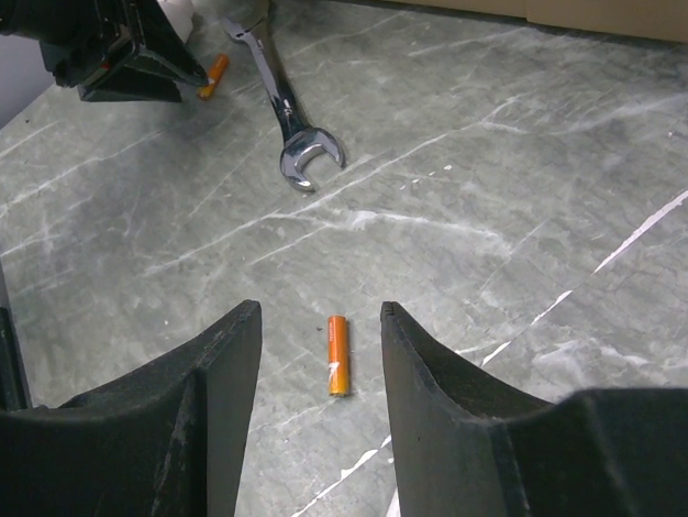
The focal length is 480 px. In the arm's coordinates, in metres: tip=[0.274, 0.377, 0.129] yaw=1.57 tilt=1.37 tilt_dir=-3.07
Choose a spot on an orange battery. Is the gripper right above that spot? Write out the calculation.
Orange battery: at (340, 380)
Spot straight below the gripper: (410, 385)
Offset right in the image ~ -0.036 m
Offset up in the image ~ 0.004 m
Image right, in the arm's axes = (cos(yaw), sin(yaw)) = (cos(1.57), sin(1.57)) = (0.001, 1.000)
Image up, in the arm's axes = (-sin(yaw), cos(yaw)) = (-1.000, 0.001)
Move = offset right * image right + offset up * image up = -0.036 * (0.001, 1.000) + 0.004 * (-1.000, 0.001) = (-0.004, -0.036) m
New position = tip + move = (0.274, 0.377) + (-0.004, -0.036) = (0.270, 0.341) m
Distance to move = sqrt((-0.004)**2 + (-0.036)**2) = 0.036 m
Lined up (within 0.02 m)? 0.036 >= 0.02, so no
